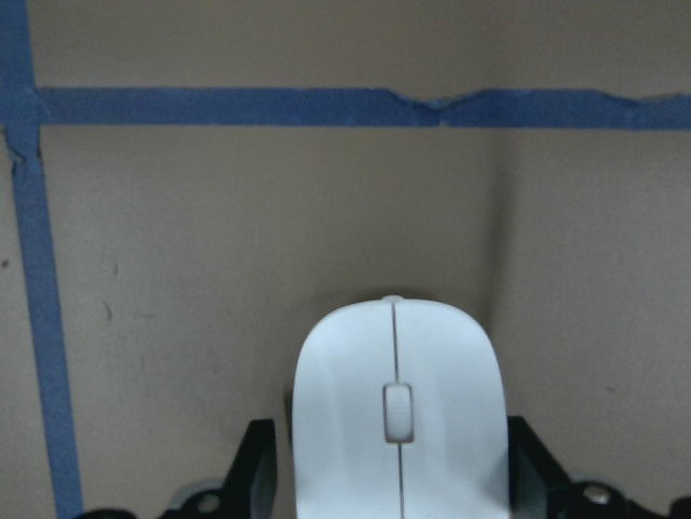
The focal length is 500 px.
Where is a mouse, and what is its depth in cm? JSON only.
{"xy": [402, 435], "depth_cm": 13.7}
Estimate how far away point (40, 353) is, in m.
0.157
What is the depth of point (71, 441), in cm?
16.4
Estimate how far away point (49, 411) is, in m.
0.162
